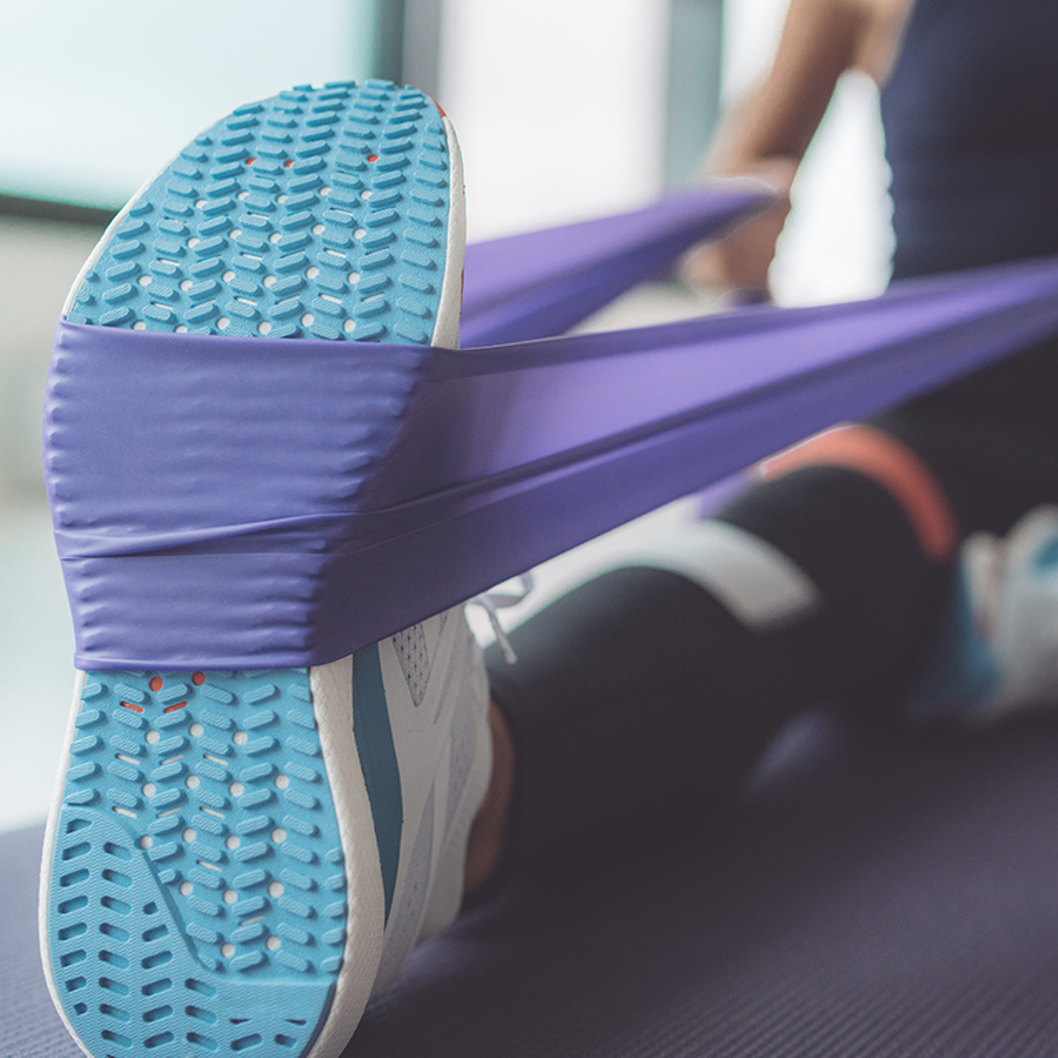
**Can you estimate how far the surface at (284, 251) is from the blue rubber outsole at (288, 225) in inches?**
0.3 inches.

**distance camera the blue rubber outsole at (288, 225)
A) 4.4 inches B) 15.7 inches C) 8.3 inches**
B

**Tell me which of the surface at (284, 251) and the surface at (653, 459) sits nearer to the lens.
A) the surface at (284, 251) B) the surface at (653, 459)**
A

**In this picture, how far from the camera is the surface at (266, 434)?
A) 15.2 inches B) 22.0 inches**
A

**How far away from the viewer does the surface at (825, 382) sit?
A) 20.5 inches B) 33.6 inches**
A

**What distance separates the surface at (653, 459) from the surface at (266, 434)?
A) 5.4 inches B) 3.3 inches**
A

